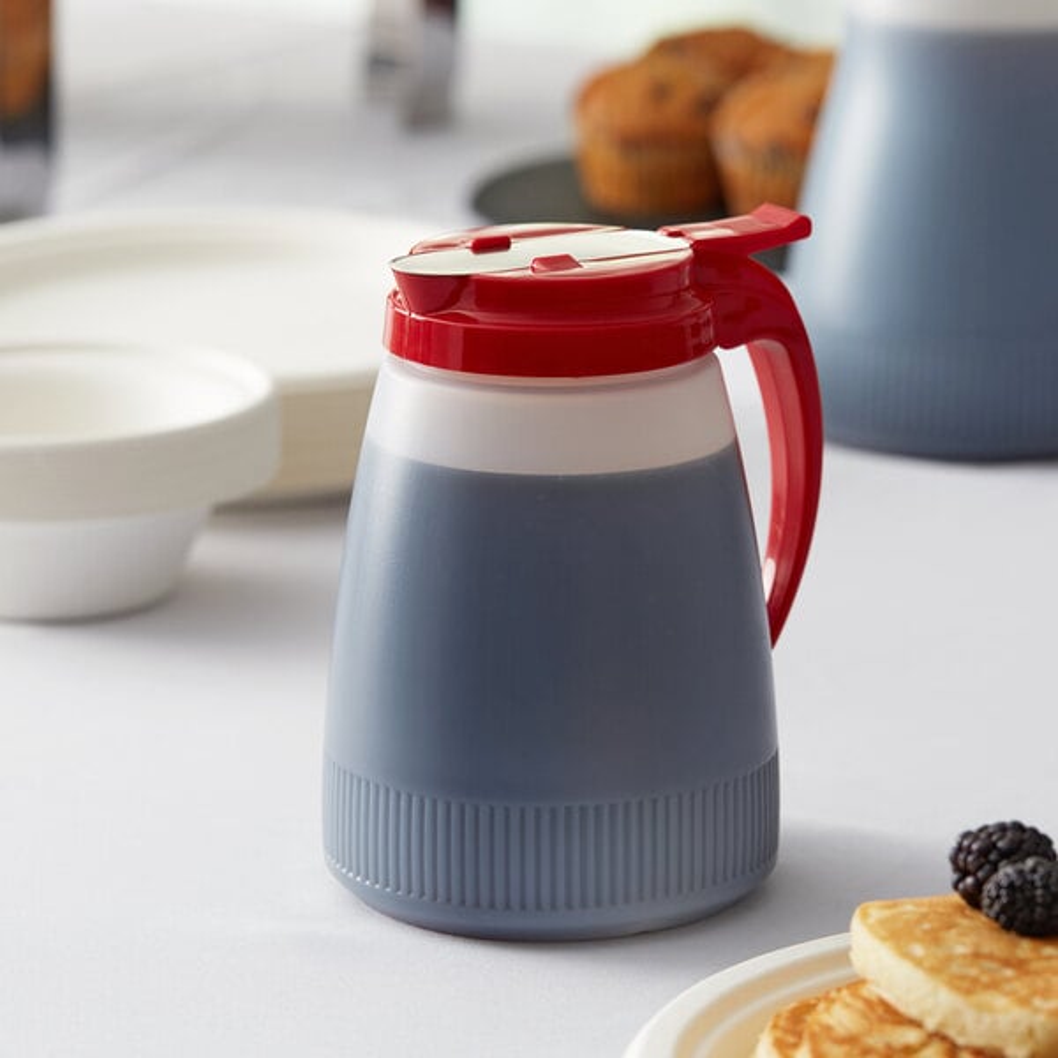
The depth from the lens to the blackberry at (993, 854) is 792 millimetres.
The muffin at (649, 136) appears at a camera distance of 1565 millimetres.
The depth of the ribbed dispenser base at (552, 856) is 828 millimetres.
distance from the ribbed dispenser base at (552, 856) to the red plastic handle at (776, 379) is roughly 133 millimetres
